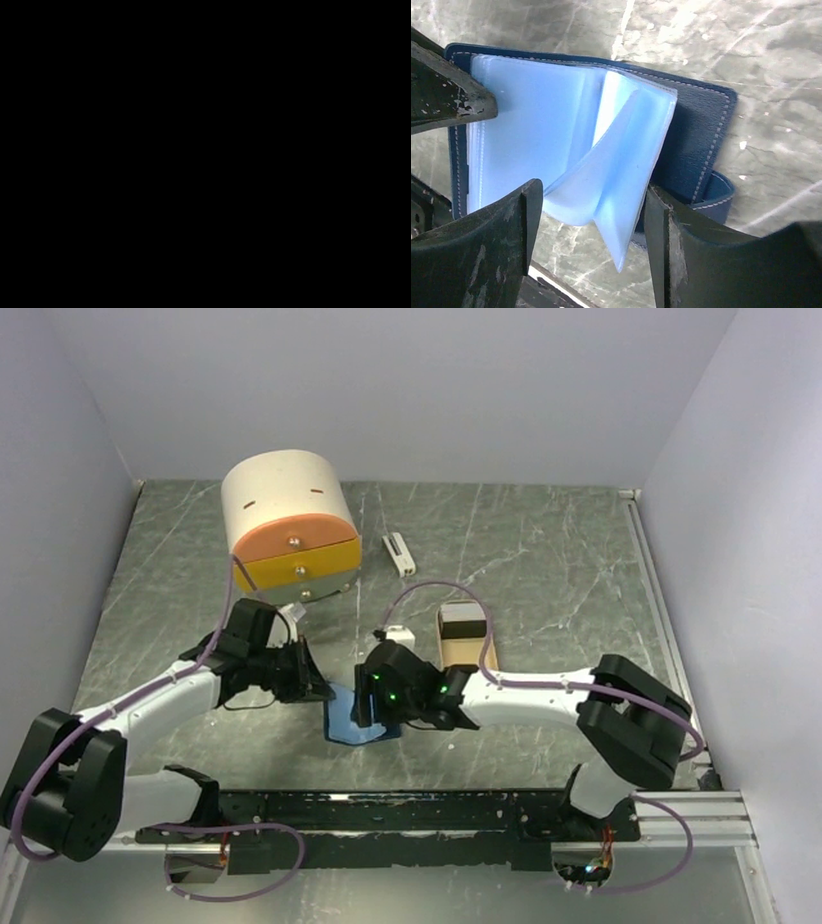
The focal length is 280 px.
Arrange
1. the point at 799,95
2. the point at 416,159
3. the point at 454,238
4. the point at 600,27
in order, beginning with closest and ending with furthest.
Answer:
1. the point at 454,238
2. the point at 799,95
3. the point at 600,27
4. the point at 416,159

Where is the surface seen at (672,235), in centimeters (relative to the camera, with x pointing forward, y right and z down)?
(8.6, 1.7, 2.5)

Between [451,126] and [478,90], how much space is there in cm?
2.1

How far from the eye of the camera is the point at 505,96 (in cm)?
13.5

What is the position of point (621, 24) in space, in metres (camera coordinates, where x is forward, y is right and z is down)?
(0.154, 0.003, -0.072)

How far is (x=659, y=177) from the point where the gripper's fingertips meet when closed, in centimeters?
4.2

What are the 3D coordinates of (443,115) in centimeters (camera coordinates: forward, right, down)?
(12.3, -7.9, -1.8)

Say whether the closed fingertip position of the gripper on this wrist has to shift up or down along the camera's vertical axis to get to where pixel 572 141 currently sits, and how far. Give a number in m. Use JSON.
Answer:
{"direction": "up", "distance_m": 0.025}

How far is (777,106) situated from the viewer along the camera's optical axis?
13.7 cm

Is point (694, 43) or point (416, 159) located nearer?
point (694, 43)

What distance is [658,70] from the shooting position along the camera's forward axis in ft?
0.503

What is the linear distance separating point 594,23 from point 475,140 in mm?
94

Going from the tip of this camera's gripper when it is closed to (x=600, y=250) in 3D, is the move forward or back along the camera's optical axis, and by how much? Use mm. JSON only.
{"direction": "forward", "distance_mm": 55}

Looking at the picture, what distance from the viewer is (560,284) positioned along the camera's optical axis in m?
0.230

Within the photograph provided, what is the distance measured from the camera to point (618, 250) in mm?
147

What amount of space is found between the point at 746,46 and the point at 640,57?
2.09 inches

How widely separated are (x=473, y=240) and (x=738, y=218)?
5.42 inches

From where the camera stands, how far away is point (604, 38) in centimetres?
16.0

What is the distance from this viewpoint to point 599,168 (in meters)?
0.150

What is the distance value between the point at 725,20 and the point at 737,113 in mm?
45

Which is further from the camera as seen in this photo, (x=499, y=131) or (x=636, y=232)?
(x=636, y=232)

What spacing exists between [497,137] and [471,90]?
2.9 centimetres

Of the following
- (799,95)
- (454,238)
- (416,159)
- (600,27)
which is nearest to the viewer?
(454,238)

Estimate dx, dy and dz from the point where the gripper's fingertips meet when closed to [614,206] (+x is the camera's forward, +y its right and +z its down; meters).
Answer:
(0.002, 0.012, 0.010)

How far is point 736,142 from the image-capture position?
14.9cm

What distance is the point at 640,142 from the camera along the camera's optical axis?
13.3 centimetres

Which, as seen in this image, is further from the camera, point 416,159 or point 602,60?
point 416,159
